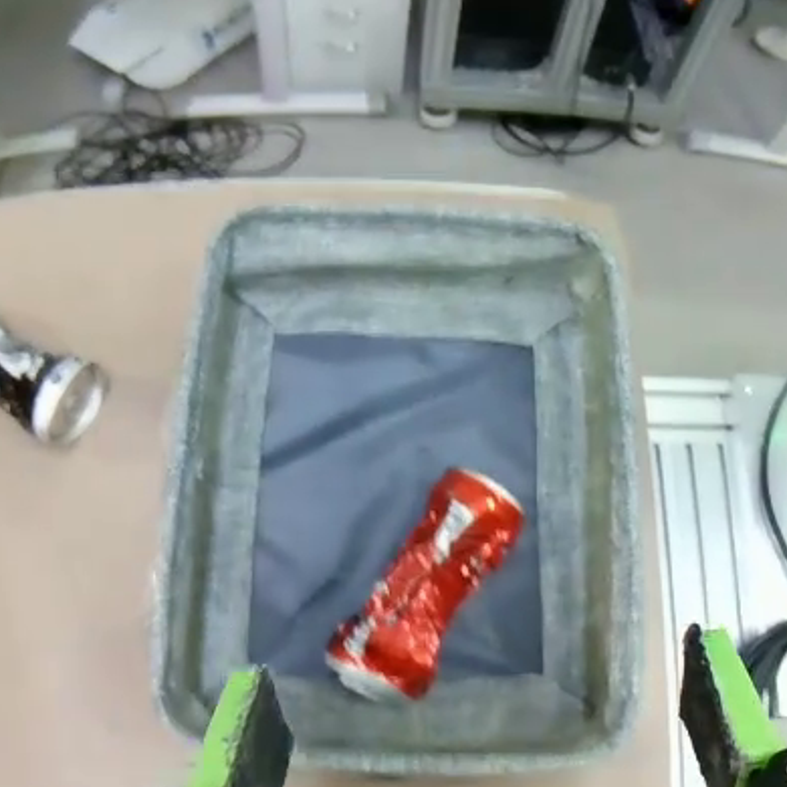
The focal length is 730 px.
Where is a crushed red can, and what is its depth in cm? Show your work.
Location: (428, 586)
Opposite edges: (360, 693), (498, 486)
Size in the image = √((498 − 360)² + (693 − 486)²) = 249 px
Real size ≈ 12.4 cm
Depth = focal length × real size ÷ size in the image = 730 × 12.4 ÷ 249 = 36.4 cm
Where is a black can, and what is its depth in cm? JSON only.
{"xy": [13, 368], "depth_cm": 36.5}
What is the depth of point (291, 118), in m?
1.521
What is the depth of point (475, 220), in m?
0.388
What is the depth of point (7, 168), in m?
1.422
